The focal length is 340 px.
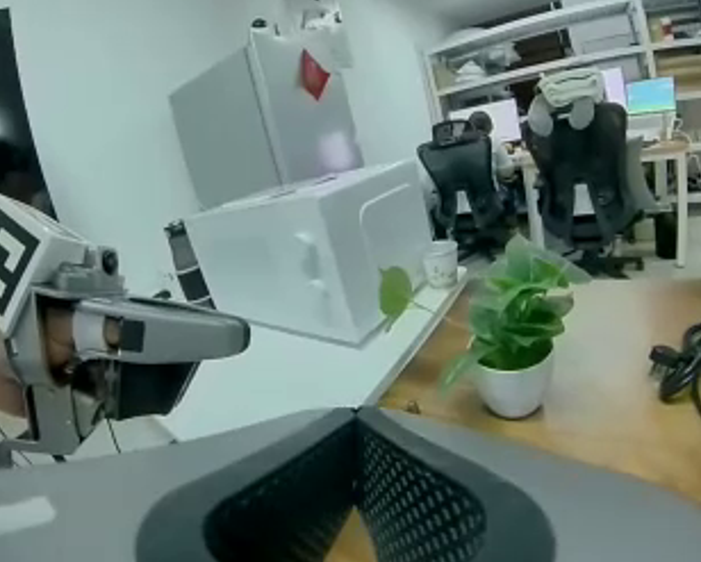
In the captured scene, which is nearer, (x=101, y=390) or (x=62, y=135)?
(x=101, y=390)

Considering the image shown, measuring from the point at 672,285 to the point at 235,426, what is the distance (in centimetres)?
73.9

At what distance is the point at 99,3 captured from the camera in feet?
3.075

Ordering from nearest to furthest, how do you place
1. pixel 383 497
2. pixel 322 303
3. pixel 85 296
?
pixel 383 497 < pixel 85 296 < pixel 322 303

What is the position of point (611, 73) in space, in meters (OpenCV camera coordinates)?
(1.800, -1.394, 1.756)

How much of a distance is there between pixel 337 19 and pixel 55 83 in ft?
5.289

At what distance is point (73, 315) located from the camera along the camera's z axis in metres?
0.178

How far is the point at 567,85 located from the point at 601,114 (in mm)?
201

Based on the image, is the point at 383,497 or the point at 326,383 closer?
the point at 383,497

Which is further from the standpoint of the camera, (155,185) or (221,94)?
(155,185)

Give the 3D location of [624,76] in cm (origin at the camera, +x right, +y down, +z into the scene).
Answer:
(192.5, -139.8, 175.0)

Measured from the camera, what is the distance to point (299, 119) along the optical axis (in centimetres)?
111.7

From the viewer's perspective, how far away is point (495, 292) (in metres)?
0.340

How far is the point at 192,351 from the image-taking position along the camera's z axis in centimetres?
19.9

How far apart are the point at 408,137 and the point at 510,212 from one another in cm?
100.7

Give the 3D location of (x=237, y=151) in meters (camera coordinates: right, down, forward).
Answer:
(-0.405, -0.458, 1.140)

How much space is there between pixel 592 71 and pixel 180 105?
175.2 cm

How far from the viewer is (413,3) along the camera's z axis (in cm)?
282.0

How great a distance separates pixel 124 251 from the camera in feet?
3.799

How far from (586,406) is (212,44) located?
1.846 metres

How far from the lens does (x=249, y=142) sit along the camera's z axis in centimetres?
110.0

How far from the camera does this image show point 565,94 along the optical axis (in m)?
1.210

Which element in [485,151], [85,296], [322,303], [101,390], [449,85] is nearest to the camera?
[85,296]
